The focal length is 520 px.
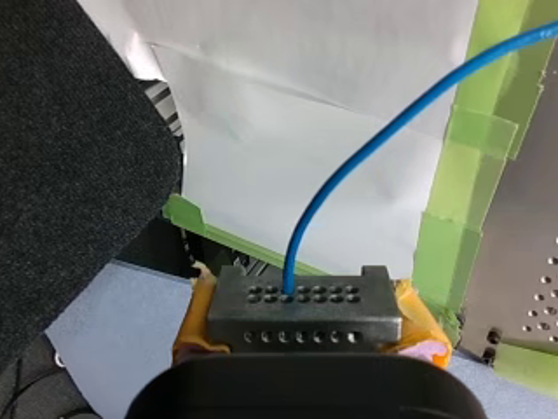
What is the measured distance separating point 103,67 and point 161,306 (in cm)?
25.3

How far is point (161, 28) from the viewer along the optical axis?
0.446m

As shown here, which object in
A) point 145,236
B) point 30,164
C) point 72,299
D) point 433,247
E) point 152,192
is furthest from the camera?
point 145,236

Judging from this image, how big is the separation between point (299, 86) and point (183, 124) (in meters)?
0.170

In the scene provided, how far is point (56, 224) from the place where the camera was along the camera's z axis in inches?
17.67

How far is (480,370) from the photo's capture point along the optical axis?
0.462m

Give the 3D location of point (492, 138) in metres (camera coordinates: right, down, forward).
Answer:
(0.128, -0.042, 0.314)

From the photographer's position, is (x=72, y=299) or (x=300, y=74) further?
(x=72, y=299)

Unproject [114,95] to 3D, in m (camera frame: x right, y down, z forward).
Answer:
(-0.149, -0.103, 0.484)

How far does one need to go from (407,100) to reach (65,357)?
645mm

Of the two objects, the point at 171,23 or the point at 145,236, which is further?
the point at 145,236

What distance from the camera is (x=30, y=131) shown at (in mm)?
432

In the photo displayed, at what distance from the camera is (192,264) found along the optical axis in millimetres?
961

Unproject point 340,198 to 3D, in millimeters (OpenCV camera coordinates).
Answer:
(50, -9, 425)

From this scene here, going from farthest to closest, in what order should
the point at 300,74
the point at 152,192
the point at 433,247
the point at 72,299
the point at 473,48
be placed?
the point at 152,192, the point at 72,299, the point at 433,247, the point at 300,74, the point at 473,48

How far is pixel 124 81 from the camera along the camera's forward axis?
0.491 metres

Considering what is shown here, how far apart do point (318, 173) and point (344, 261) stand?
0.096 m

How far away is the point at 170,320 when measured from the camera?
58.7 cm

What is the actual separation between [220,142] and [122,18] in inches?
5.22

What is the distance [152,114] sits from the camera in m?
0.511

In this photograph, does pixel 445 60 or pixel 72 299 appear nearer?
pixel 445 60

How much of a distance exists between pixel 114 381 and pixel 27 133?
0.449m

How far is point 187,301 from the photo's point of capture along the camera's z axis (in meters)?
0.552
